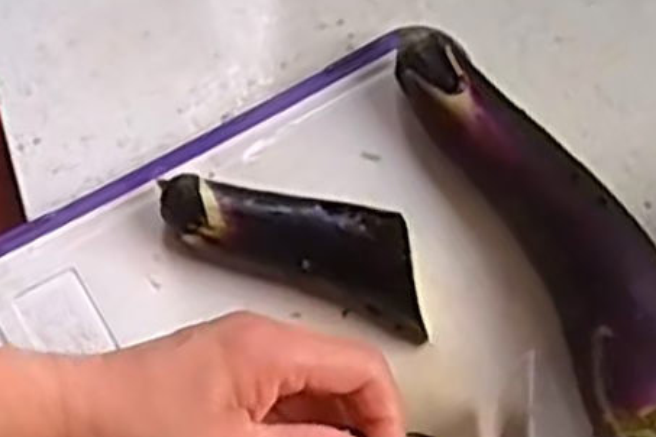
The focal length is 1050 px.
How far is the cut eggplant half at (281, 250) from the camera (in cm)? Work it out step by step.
Opposite edges: (158, 182), (417, 289)
Real size ≈ 14.0 cm
Apparent size = √((417 − 158)² + (289 − 182)²) = 280 px
Depth = focal length × real size / apparent size = 1050 × 14.0 / 280 = 52.5 cm
